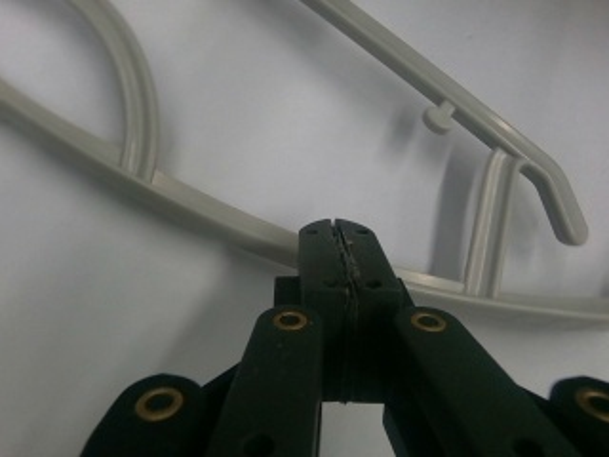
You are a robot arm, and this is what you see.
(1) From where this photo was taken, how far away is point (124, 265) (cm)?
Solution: About 11.6 cm
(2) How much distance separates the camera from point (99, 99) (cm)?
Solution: About 13.3 cm
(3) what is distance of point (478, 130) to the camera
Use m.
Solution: About 0.140 m
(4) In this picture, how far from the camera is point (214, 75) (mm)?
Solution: About 146 mm
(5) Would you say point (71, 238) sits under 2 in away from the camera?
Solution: No
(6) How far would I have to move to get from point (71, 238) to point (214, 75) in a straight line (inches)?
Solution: About 2.9 in
